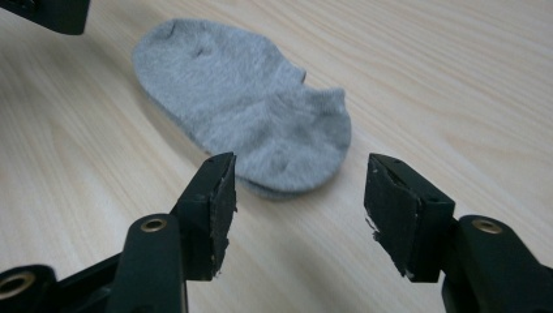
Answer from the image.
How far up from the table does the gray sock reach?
19 millimetres
